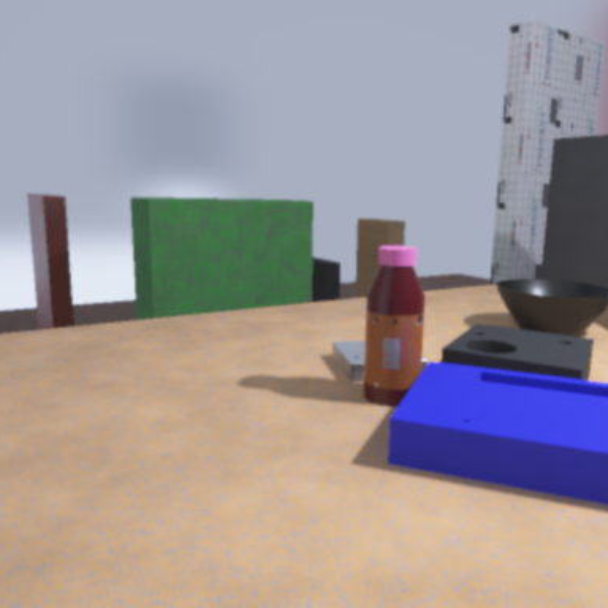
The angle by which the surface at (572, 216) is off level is 90 degrees.
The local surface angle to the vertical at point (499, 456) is 0 degrees.
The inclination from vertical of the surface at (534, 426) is 90 degrees.
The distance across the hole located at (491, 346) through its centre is 4.6 cm.
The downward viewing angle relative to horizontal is 11 degrees.
